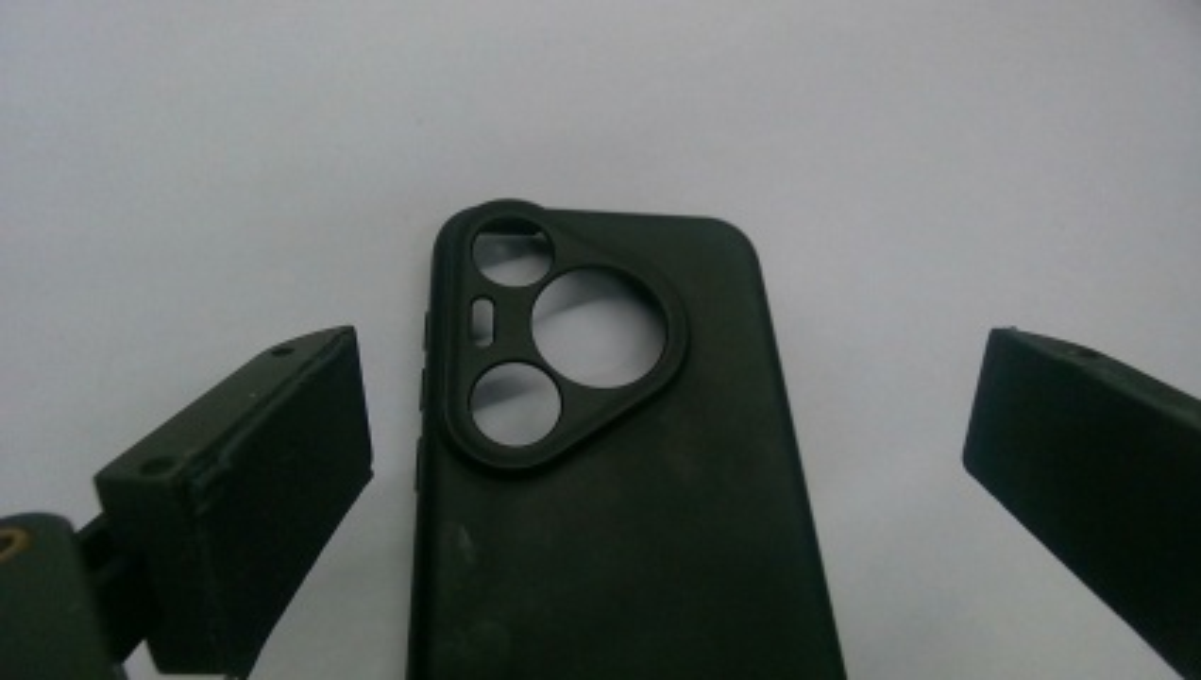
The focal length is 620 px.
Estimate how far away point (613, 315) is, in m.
0.15
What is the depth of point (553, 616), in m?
0.10
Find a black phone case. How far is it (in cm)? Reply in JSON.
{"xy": [618, 559], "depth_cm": 11.1}
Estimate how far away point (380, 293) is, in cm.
14.2
